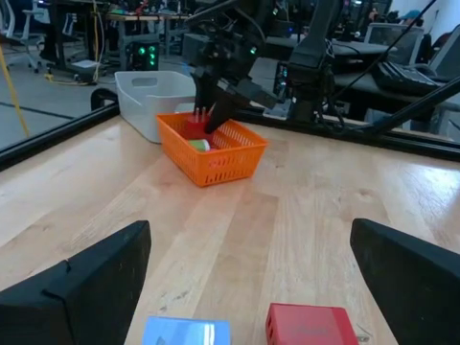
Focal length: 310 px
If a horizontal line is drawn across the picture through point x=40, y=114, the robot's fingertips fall below it.
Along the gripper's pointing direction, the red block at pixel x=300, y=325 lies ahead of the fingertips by 6.5 cm.
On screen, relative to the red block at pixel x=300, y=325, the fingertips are higher.
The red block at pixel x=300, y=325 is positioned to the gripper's right.
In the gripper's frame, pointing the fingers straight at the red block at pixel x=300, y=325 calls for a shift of 4.3 cm to the right and 11.1 cm down.
